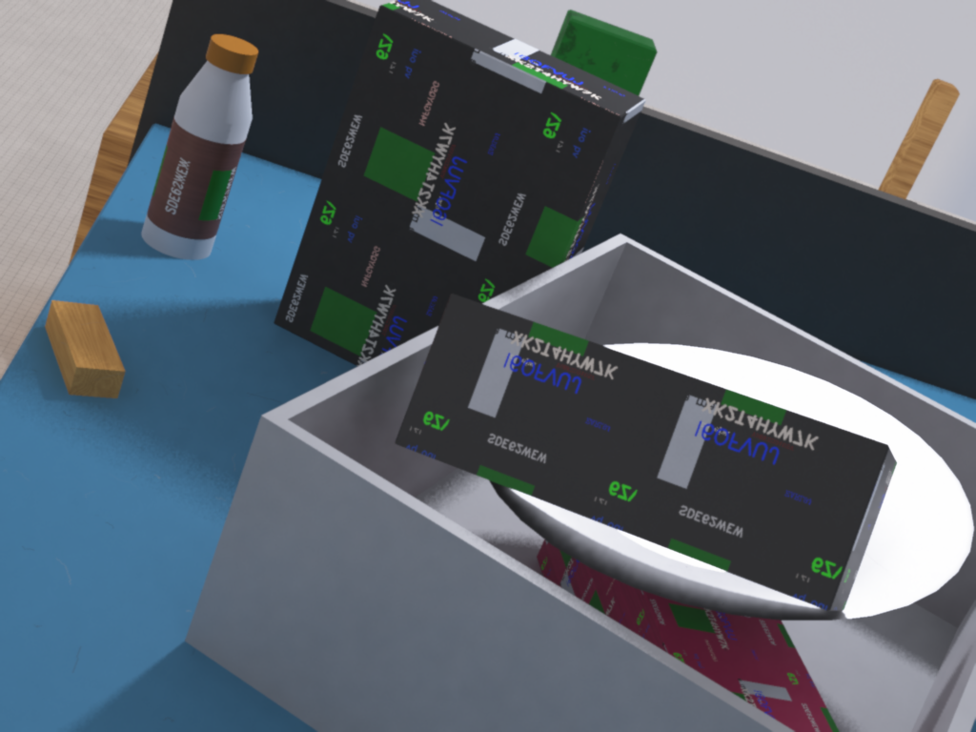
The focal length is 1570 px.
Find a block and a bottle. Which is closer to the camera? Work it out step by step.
Block: at (84, 350), depth ≈ 84.0 cm
Bottle: at (202, 152), depth ≈ 98.1 cm
Compare the depths: 84.0 < 98.1
Closer to the camera: block
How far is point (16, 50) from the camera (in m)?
3.669
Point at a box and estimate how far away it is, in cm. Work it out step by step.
Position in the image: (449, 179)
Opposite edges: (329, 156), (571, 258)
Size in the image = √((571 − 329)² + (258 − 156)²) = 263 px
Physical size ≈ 15.6 cm
Distance from the camera = focal length × physical size ÷ size in the image = 1570 × 15.6 ÷ 263 = 93.1 cm
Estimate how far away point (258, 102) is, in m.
1.192
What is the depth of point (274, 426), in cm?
63.9
